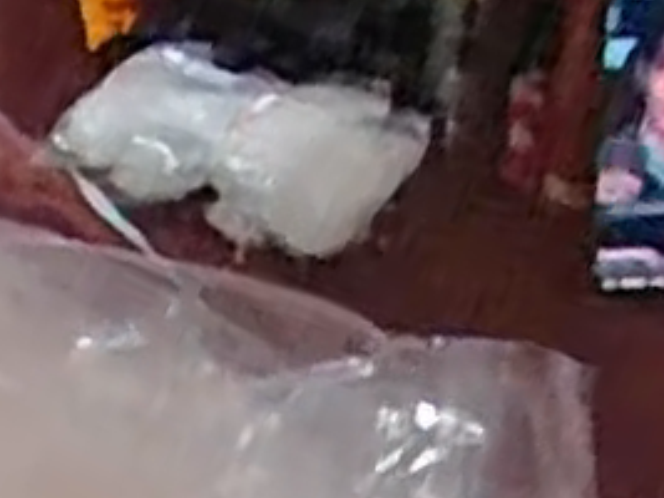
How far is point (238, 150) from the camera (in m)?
0.87
